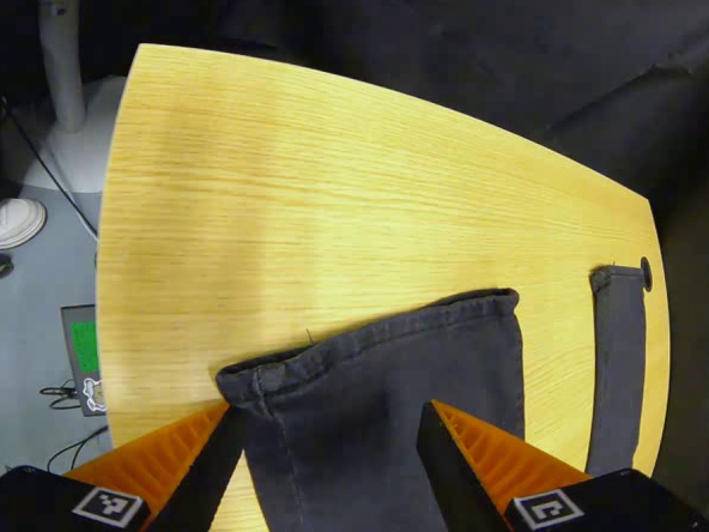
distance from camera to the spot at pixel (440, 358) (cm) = 18.5
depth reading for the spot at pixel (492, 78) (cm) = 61.8
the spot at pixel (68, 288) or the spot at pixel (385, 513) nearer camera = spot at pixel (385, 513)
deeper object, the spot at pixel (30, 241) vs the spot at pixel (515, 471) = spot at pixel (30, 241)
